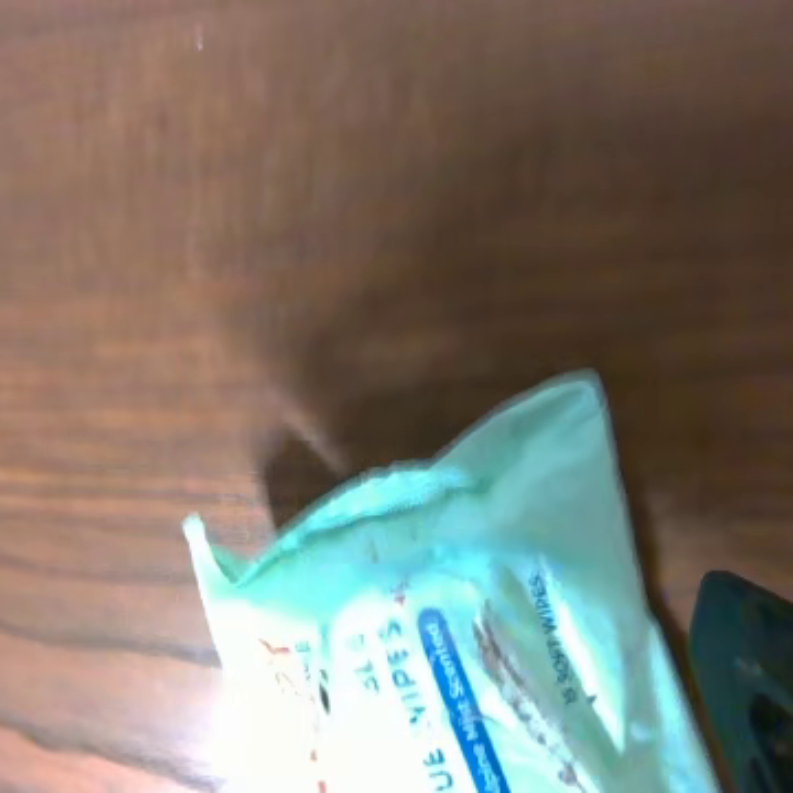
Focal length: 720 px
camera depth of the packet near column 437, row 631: 11.3 cm
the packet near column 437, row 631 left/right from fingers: Right by 2.0 cm
